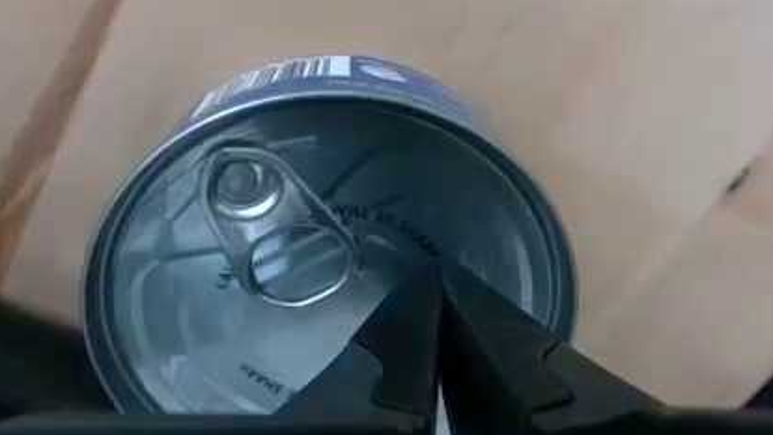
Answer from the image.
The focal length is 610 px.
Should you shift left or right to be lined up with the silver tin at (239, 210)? Left
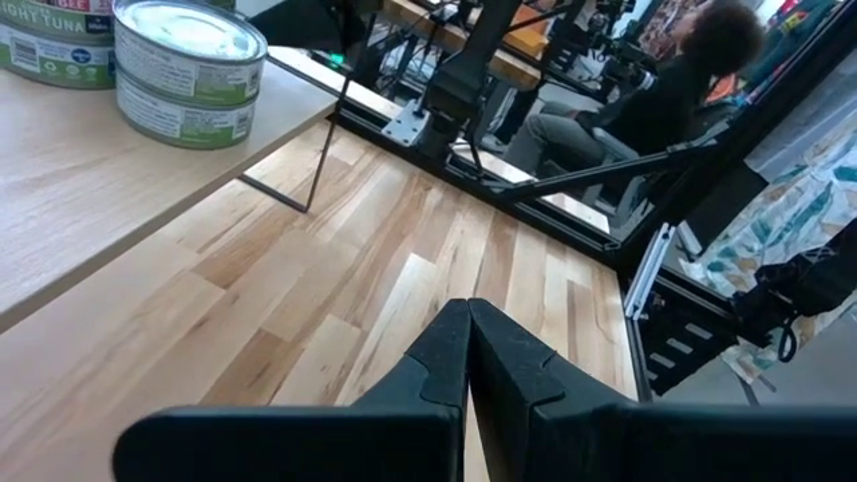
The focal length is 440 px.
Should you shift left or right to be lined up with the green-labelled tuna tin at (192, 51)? Left
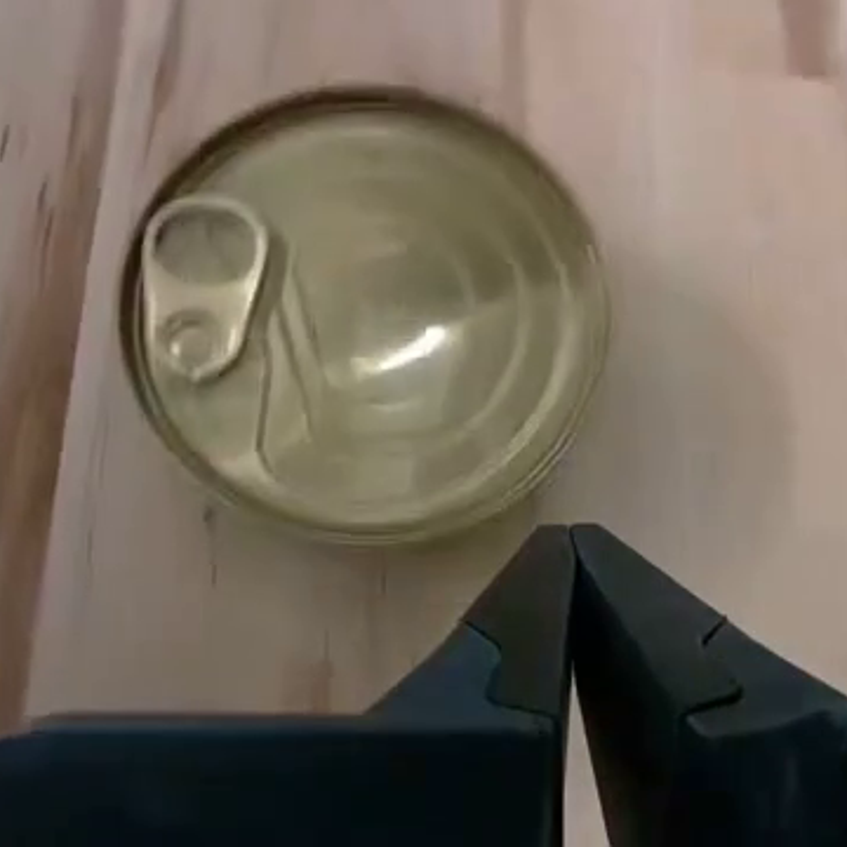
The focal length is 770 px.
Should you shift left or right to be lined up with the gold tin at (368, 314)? Left
